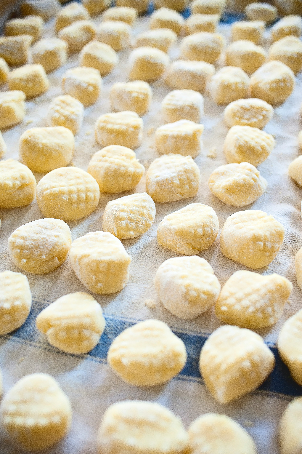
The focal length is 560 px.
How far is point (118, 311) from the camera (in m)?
0.215
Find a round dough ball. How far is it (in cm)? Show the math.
Pixel: (146, 357)
Edge pixels: (107, 358), (185, 350)
Span in the image = sqrt((185 - 107)**2 + (358 - 350)**2) = 78 px
Actual span ~ 2.7 cm
Depth = focal length * actual span / span in the image = 560 * 2.7 / 78 = 19.4 cm
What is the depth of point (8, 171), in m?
0.249
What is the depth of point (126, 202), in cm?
23.9
